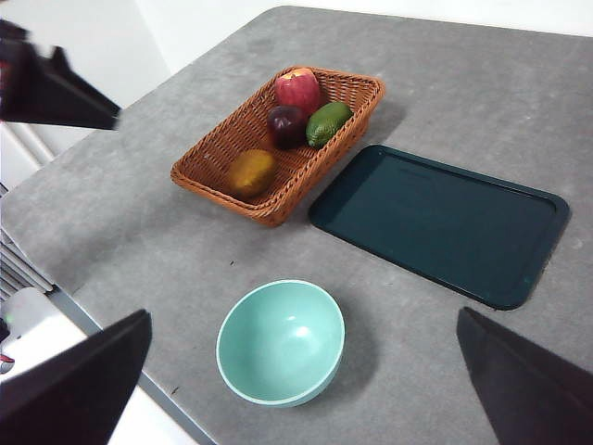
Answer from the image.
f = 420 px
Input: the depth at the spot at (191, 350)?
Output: Relative to the camera, the spot at (191, 350) sits at a depth of 454 millimeters.
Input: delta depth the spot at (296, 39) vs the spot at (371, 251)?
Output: From the viewpoint, the spot at (296, 39) is farther than the spot at (371, 251) by approximately 393 millimeters.
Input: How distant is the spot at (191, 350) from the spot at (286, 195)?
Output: The spot at (286, 195) and the spot at (191, 350) are 203 millimeters apart.
